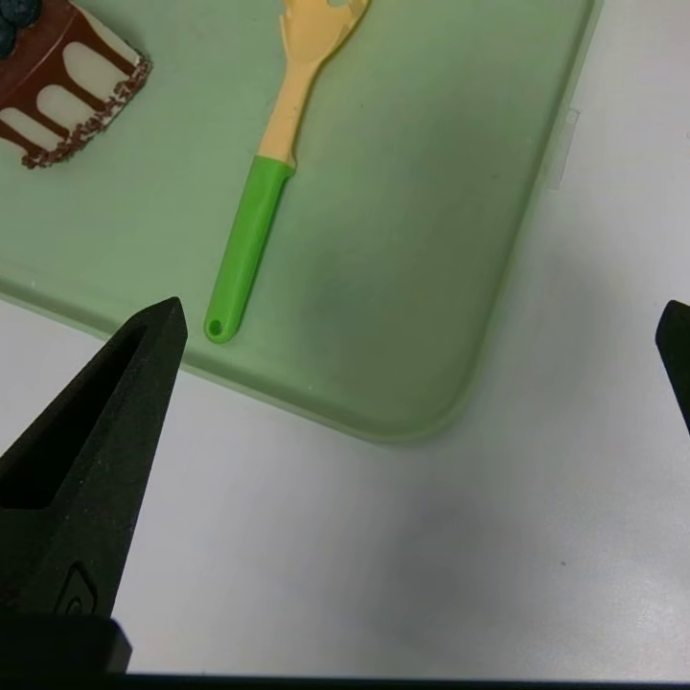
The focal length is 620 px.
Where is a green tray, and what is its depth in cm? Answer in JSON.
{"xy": [85, 238], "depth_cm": 28.6}
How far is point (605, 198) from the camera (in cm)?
22.5
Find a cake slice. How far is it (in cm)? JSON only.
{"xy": [47, 70], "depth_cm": 25.1}
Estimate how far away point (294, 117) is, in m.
0.250
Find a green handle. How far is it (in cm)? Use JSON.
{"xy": [268, 171], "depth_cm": 24.8}
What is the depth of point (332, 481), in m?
0.244
